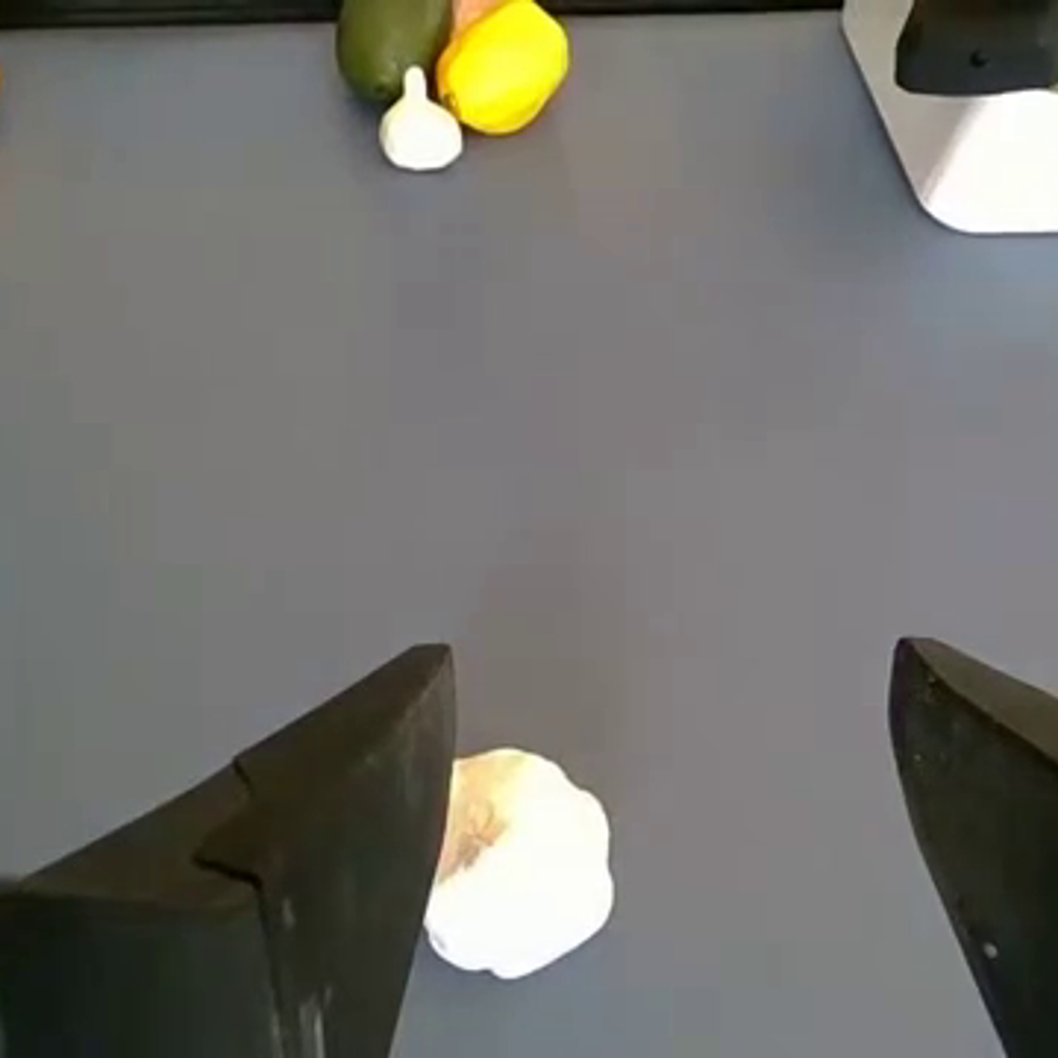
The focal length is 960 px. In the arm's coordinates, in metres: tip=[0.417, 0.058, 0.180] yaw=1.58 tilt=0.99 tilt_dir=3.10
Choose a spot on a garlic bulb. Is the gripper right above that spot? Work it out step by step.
Garlic bulb: pixel (524, 871)
Where the gripper would land: (565, 1005)
Offset right in the picture ≈ -0.013 m
Offset up in the picture ≈ 0.024 m
Picture right, in the arm's axes = (cos(yaw), sin(yaw)) = (cos(1.58), sin(1.58)) = (-0.009, 1.000)
Picture up, in the arm's axes = (-sin(yaw), cos(yaw)) = (-1.000, -0.009)
Move = offset right × picture right + offset up × picture up = -0.013 × (-0.009, 1.000) + 0.024 × (-1.000, -0.009) = (-0.024, -0.013) m
New position = tip + move = (0.417, 0.058) + (-0.024, -0.013) = (0.393, 0.045) m
Length of the move = √((-0.024)² + (-0.013)²) = 0.027 m
Lined up (within 0.02 m)? 0.027 ≥ 0.02, so no
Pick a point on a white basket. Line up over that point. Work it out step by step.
White basket: pixel (1027, 160)
Where the gripper would land: (565, 1005)
Offset right in the picture ≈ 0.204 m
Offset up in the picture ≈ 0.338 m
Picture right, in the arm's axes = (cos(yaw), sin(yaw)) = (cos(1.58), sin(1.58)) = (-0.009, 1.000)
Picture up, in the arm's axes = (-sin(yaw), cos(yaw)) = (-1.000, -0.009)
Move = offset right × picture right + offset up × picture up = 0.204 × (-0.009, 1.000) + 0.338 × (-1.000, -0.009) = (-0.340, 0.201) m
New position = tip + move = (0.417, 0.058) + (-0.340, 0.201) = (0.077, 0.259) m
Length of the move = √((-0.340)² + 0.201²) = 0.395 m
Lined up already (within 0.02 m)? 0.395 ≥ 0.02, so no
